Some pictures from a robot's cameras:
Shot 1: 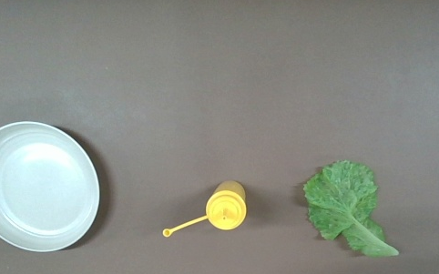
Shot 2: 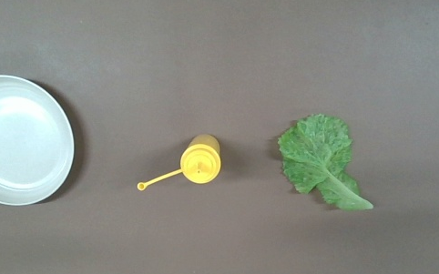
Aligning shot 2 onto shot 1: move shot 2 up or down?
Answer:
down
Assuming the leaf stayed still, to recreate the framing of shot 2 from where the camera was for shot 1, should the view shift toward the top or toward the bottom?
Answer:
toward the bottom
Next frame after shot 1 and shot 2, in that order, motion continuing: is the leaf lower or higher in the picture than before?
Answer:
higher
